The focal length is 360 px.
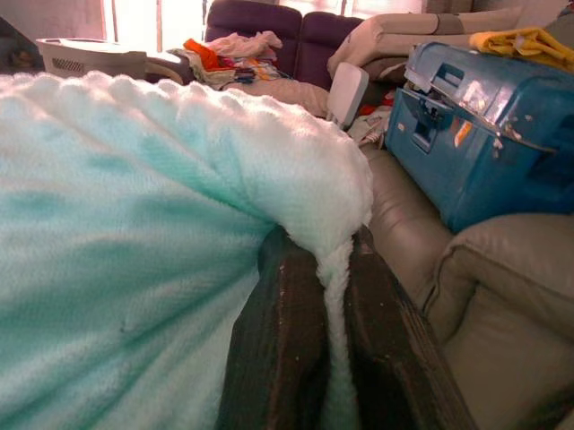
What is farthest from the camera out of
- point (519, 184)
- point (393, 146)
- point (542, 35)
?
point (393, 146)

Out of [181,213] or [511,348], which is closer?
[181,213]

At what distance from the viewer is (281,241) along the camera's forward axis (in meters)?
0.082

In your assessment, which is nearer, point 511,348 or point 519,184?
point 511,348

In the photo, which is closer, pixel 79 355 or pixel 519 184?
pixel 79 355

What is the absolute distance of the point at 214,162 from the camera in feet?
0.324

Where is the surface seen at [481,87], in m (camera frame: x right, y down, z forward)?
(0.336, -0.212, 0.627)

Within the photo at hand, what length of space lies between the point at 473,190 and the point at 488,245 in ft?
0.477

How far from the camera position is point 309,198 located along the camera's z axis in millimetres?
79

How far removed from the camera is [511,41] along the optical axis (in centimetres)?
71.6

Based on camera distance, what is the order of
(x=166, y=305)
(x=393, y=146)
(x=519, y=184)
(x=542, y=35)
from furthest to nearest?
1. (x=393, y=146)
2. (x=542, y=35)
3. (x=519, y=184)
4. (x=166, y=305)

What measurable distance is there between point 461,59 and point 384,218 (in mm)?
359

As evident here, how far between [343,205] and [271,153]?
2.3 centimetres

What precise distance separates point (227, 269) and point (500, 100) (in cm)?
61.6

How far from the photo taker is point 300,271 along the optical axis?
68mm

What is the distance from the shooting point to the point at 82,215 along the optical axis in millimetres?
88

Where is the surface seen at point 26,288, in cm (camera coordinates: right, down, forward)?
(-5.3, 1.6, 7.4)

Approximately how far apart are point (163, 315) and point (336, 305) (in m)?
0.042

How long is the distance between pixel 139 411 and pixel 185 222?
1.68 inches

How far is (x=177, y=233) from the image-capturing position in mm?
92

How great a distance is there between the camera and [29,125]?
109 mm

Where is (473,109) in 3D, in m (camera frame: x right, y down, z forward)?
(0.325, -0.175, 0.632)

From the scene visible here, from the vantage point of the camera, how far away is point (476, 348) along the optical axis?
0.492 m
